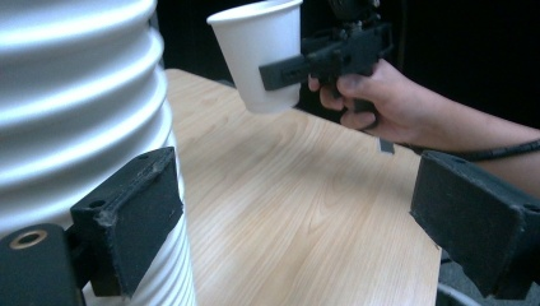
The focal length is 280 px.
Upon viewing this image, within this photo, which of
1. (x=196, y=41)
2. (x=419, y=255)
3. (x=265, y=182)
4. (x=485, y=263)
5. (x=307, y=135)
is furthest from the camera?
(x=196, y=41)

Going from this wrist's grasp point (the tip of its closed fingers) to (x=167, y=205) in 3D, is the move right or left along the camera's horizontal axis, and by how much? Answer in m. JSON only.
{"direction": "left", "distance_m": 0.042}

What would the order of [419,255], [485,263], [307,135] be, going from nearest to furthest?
[485,263] < [419,255] < [307,135]

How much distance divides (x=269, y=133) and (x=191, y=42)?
1.288 metres

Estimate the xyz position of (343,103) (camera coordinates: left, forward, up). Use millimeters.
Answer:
(-83, 315, 56)

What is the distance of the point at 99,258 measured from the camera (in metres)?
0.063

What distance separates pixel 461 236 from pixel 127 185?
0.089 meters

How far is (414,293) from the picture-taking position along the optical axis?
251mm

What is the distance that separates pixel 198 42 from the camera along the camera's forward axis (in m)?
1.543

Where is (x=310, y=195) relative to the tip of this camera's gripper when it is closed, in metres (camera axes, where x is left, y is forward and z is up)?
(-0.040, 0.231, -0.045)

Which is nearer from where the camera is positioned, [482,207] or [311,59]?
[482,207]

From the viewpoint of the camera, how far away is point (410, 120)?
0.287 m

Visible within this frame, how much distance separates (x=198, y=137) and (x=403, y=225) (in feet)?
1.007

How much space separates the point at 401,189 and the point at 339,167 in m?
0.086

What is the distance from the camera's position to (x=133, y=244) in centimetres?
6.9

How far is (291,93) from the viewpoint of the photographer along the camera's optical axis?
26.0cm

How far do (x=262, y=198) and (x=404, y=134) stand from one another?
177mm

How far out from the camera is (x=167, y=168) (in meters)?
0.086

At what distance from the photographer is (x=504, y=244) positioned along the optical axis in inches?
2.47

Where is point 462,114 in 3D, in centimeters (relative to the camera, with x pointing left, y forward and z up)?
(-19.6, 27.8, 4.0)

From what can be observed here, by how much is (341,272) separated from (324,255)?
23 millimetres

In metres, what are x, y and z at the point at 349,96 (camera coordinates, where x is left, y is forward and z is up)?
(-0.079, 0.273, 0.056)

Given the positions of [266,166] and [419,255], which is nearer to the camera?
[419,255]

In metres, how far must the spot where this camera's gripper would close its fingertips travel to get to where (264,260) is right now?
0.183

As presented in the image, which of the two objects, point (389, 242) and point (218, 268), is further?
point (389, 242)

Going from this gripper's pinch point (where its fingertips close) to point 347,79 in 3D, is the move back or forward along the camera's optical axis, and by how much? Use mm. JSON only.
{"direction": "forward", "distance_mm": 152}

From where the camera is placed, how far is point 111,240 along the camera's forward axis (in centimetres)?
6.1
